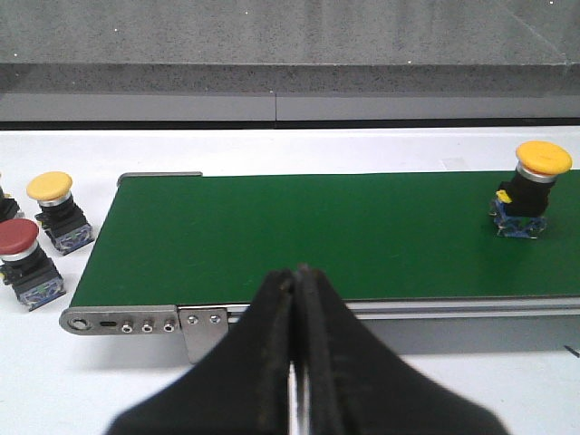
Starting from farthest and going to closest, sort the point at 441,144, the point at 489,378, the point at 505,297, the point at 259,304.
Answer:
the point at 441,144 > the point at 489,378 > the point at 505,297 > the point at 259,304

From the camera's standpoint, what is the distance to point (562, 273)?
33.7 cm

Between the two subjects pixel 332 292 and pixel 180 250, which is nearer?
pixel 332 292

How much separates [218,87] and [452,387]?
1.416 feet

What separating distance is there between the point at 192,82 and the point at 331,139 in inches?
7.72

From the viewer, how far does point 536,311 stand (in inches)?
12.95

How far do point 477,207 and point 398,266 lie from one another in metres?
0.107

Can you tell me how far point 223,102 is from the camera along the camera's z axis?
1.960 ft

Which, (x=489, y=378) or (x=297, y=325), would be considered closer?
(x=297, y=325)

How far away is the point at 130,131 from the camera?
2.000 ft

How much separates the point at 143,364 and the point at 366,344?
32.1cm

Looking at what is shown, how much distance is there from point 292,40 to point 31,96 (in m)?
0.352

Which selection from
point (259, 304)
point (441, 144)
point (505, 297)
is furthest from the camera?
point (441, 144)

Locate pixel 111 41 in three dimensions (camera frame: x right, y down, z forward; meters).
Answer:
(-0.242, -0.210, 0.602)

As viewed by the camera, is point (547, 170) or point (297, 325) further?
point (547, 170)

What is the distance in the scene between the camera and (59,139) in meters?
0.593

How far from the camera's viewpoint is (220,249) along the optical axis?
35.4 centimetres

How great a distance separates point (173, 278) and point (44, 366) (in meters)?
0.128

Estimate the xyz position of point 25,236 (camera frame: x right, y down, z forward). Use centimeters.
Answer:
(-20.9, 3.0, 35.3)

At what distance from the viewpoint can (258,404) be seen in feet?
0.197

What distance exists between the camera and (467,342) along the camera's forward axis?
0.371 metres

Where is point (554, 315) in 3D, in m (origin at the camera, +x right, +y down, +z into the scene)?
(0.197, 0.089, 0.336)

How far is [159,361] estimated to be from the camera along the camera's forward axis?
0.354 m
